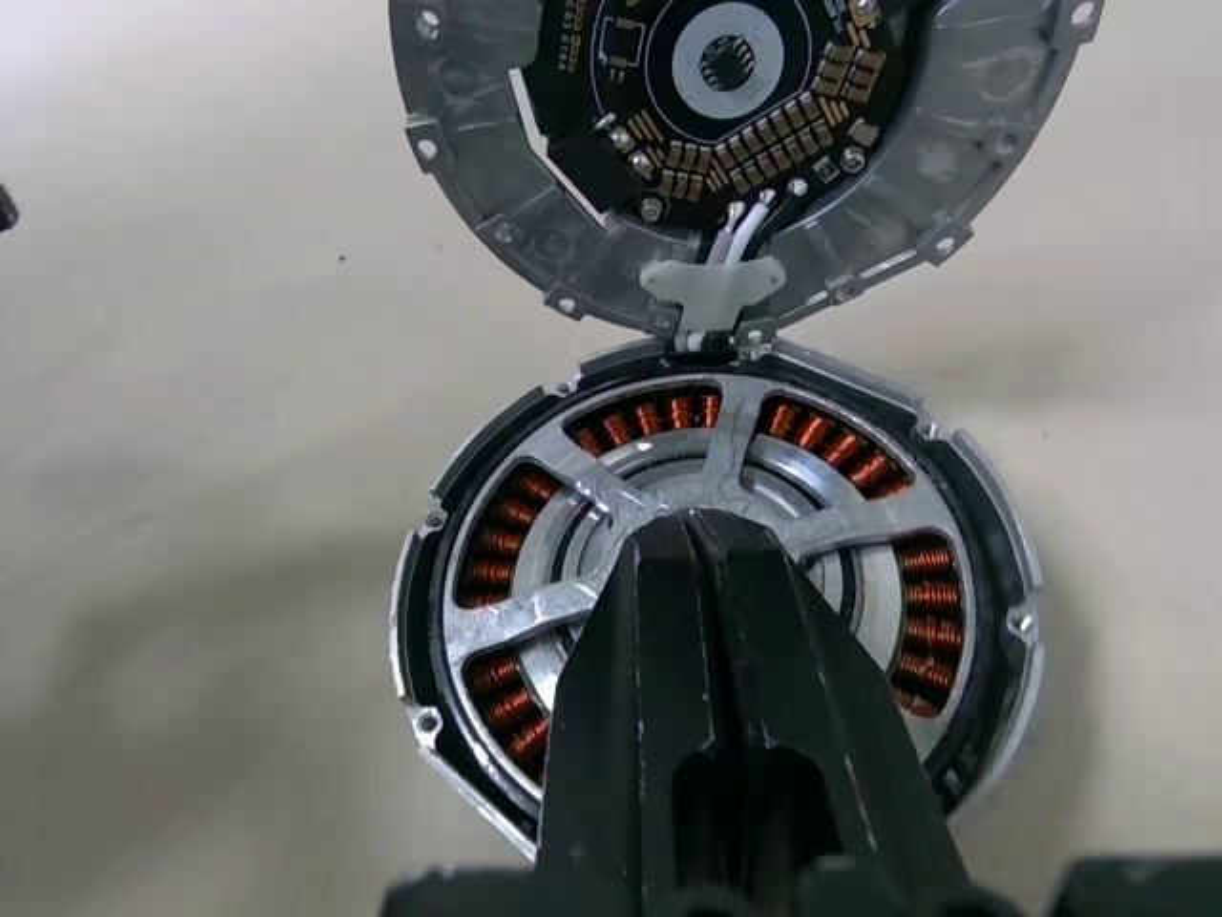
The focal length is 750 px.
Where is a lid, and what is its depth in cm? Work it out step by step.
Pixel: (690, 167)
Edges: (428, 172), (1011, 172)
Apparent size = 1011 - 428 = 583 px
Physical size ≈ 8.0 cm
Depth = focal length × physical size / apparent size = 750 × 8.0 / 583 = 10.3 cm
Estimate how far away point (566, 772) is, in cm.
6.1
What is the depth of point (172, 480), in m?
0.170
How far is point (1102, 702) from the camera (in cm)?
11.7
